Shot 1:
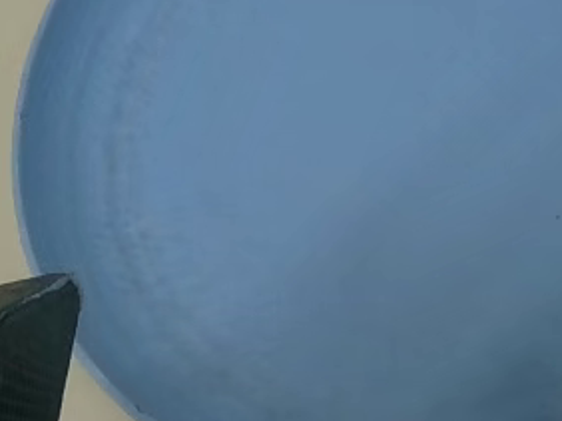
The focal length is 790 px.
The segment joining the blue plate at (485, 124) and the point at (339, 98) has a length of 1.4 in.
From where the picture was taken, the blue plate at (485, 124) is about 6.9 in away.
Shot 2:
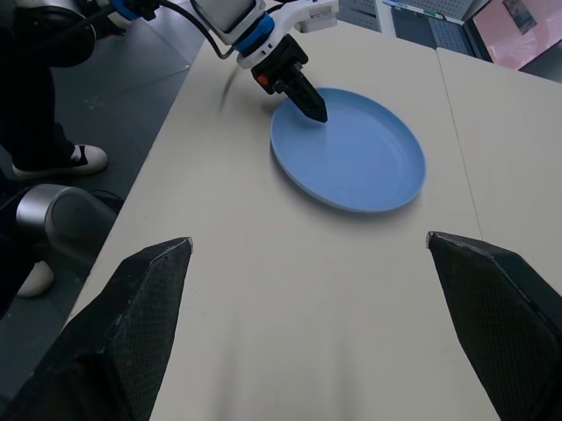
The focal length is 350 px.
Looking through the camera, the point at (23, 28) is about 13.2 in away.
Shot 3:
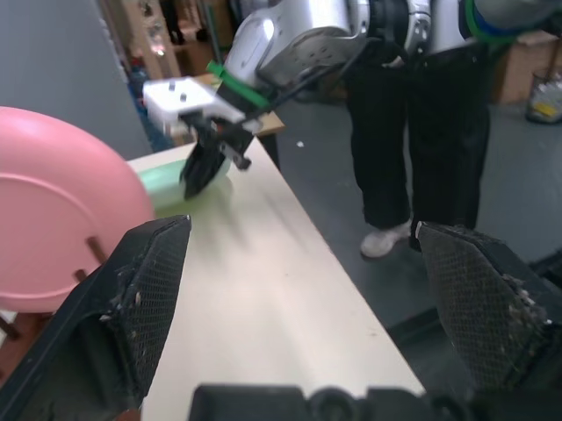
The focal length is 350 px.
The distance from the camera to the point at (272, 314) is 12.8 in.
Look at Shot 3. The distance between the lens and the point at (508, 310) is 2.6 in.
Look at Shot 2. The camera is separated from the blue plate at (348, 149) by 16.2 in.
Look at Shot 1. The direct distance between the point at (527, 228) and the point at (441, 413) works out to 1.7 in.
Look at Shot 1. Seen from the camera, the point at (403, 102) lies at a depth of 7.3 in.
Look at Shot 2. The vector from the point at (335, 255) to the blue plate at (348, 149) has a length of 5.5 in.
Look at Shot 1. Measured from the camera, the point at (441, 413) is 5.8 in away.
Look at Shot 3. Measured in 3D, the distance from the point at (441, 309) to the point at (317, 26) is 10.4 in.
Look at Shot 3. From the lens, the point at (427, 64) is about 13.5 in away.
